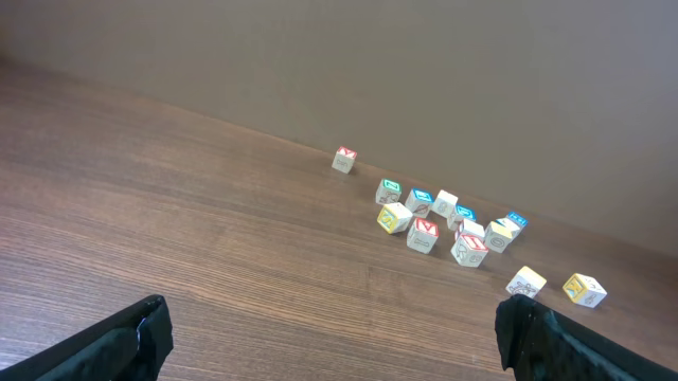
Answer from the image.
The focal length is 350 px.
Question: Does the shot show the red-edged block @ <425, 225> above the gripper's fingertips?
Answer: Yes.

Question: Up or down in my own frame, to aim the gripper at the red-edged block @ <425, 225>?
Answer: Down.

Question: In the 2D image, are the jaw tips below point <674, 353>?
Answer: No.

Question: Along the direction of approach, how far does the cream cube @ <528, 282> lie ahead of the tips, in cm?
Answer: Around 25.3 cm.

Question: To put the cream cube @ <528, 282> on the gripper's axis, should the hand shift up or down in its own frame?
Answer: Down.

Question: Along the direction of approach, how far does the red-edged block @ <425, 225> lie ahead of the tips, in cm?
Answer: Around 30.9 cm.

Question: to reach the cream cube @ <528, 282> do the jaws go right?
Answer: Yes.

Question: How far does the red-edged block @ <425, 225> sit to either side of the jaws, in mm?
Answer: 109 mm right.

